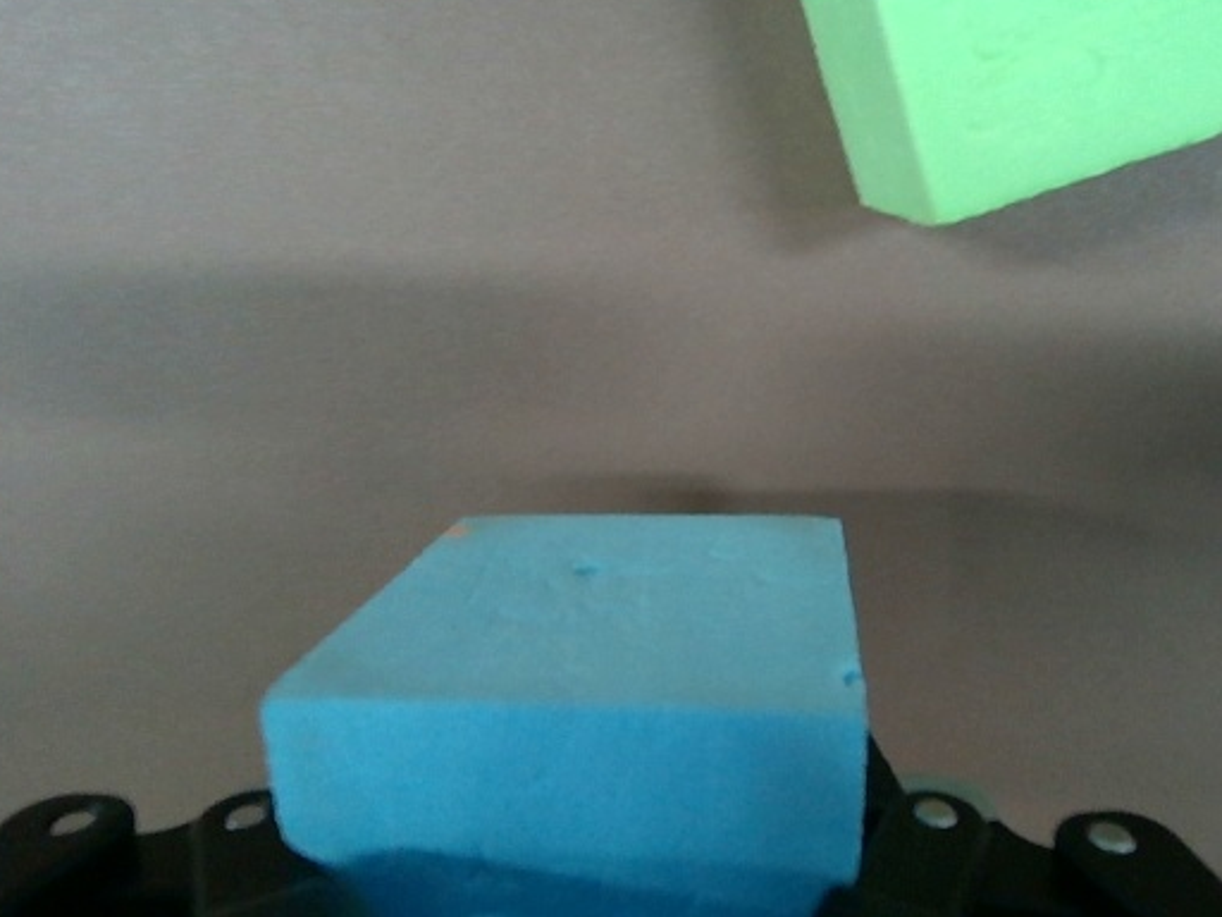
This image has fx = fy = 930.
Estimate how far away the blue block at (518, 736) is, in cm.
9.6
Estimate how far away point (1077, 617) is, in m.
0.204
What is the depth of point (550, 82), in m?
0.182
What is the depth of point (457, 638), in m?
0.107
